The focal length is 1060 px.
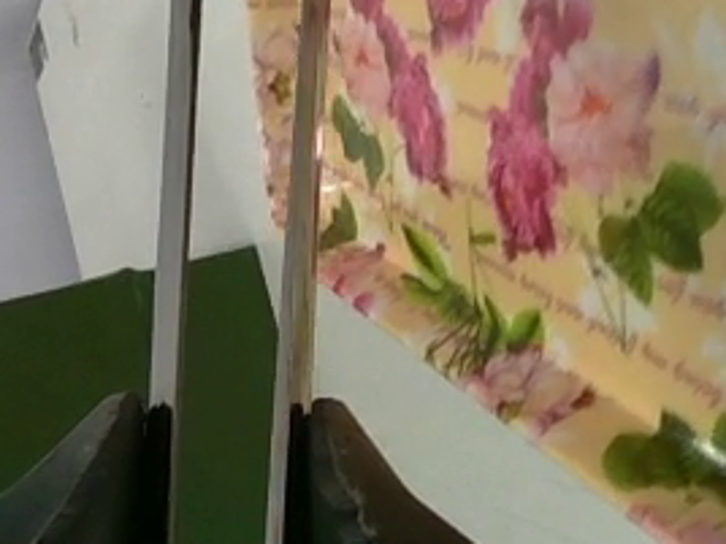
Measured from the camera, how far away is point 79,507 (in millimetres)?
98

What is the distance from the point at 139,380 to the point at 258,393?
5.0 cm

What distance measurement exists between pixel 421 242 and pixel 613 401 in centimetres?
8.5

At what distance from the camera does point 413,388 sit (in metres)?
0.332

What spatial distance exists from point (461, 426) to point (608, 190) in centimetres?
11.3

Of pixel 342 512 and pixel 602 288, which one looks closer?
pixel 342 512

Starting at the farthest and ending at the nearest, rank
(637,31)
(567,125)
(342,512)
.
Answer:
(567,125) → (637,31) → (342,512)

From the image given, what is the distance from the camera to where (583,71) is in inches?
8.35

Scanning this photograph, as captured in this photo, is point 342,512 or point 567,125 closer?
point 342,512

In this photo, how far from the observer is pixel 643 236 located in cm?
20.8

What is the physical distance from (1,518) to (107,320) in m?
0.334

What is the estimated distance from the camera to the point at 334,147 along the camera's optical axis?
1.109ft

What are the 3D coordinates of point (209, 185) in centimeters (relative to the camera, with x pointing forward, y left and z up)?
(49.0, 7.1, 4.0)

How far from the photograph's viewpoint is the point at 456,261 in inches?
11.07

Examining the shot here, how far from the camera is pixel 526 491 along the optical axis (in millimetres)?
281

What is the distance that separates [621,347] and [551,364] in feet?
0.093

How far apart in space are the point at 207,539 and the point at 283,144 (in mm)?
167

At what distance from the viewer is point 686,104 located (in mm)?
189

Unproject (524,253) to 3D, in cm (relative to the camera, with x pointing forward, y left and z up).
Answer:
(24.8, -3.6, 0.4)

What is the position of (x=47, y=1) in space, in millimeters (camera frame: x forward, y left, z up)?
(813, 246, 211)

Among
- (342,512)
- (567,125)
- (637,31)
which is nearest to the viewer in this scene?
(342,512)

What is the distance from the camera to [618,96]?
20.4 cm
